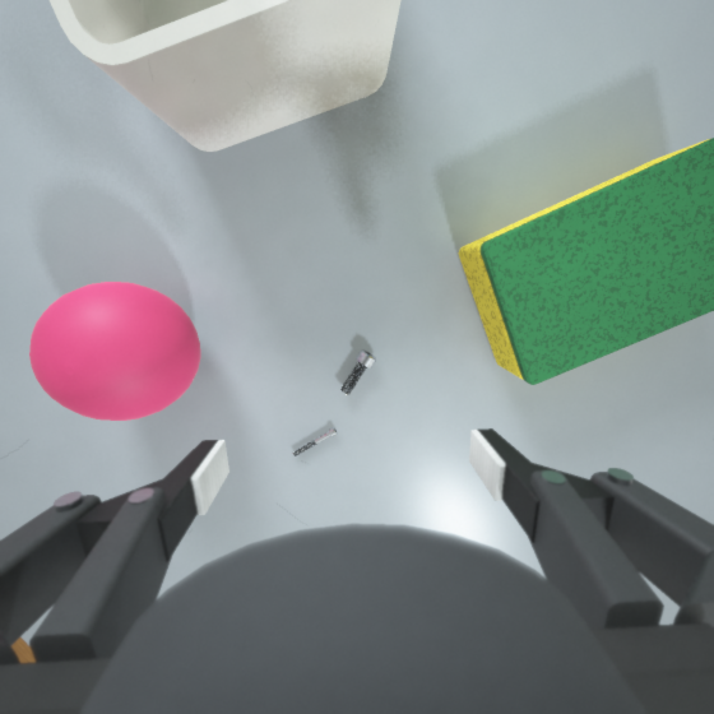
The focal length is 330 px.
pixel x=443, y=15 camera depth ... 0.136 metres.
est. distance the sponge at x=599, y=267 to the ball at x=115, y=351 ... 0.182 metres.
the bolt at x=358, y=370 → pixel x=636, y=274 length ... 0.122 metres.
